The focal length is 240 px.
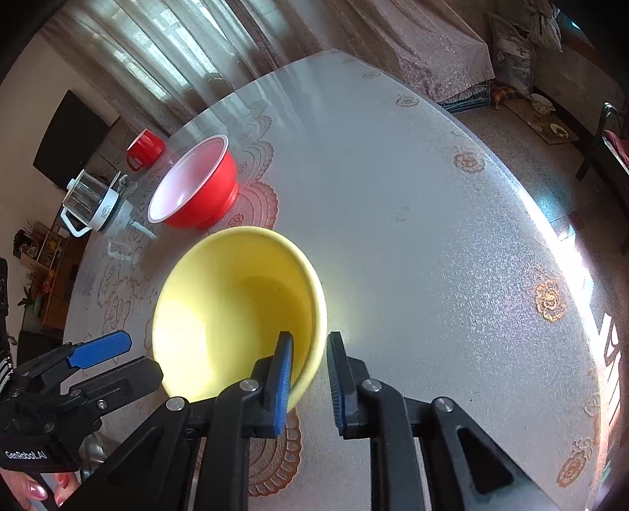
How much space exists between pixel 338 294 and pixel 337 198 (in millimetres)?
80

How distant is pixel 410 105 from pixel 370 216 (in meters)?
0.166

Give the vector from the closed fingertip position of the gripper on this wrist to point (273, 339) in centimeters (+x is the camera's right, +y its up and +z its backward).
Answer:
(-2.4, -0.5, -2.2)

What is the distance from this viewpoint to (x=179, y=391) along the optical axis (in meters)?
0.120

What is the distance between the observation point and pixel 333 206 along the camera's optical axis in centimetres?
18.2

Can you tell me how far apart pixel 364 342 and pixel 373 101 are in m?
0.269

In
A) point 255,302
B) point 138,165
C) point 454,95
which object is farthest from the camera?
point 454,95

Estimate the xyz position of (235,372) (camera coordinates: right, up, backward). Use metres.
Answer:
(-0.050, -0.066, -0.149)

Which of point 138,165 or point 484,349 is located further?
point 138,165

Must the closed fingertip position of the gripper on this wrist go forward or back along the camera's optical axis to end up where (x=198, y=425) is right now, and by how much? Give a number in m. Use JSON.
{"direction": "back", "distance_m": 0.068}

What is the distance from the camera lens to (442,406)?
0.209 feet

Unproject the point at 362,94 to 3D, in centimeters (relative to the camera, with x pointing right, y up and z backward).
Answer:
(6.9, 23.5, -24.4)

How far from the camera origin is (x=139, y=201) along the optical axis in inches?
16.06

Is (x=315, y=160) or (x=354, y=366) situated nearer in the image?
(x=354, y=366)

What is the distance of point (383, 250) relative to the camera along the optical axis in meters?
0.151

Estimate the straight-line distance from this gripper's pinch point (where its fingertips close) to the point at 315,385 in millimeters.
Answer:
30

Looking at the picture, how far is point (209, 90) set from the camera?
1.181m

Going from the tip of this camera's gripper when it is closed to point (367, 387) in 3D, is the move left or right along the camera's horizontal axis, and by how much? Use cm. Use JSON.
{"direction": "right", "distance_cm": 2.0}

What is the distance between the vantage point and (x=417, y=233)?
5.75 inches

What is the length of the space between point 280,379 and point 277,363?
1.0cm

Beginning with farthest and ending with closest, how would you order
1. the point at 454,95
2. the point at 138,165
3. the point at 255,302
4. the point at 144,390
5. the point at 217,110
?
the point at 454,95, the point at 138,165, the point at 217,110, the point at 255,302, the point at 144,390

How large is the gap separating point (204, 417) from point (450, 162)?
223 mm

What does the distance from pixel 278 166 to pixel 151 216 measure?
0.142 metres

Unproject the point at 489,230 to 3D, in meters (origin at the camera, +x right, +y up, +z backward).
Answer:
(0.118, 0.029, -0.125)

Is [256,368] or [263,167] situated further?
[263,167]

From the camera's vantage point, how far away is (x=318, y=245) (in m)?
0.173

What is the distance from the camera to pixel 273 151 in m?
0.252
